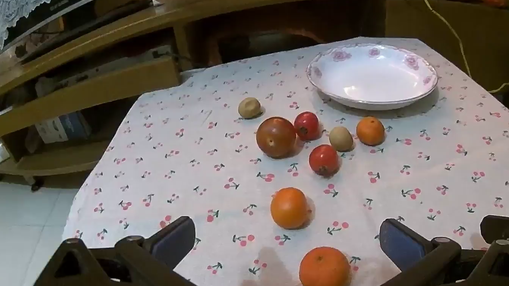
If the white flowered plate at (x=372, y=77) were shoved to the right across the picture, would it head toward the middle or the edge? the edge
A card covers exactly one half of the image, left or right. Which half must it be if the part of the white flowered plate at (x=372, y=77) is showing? left
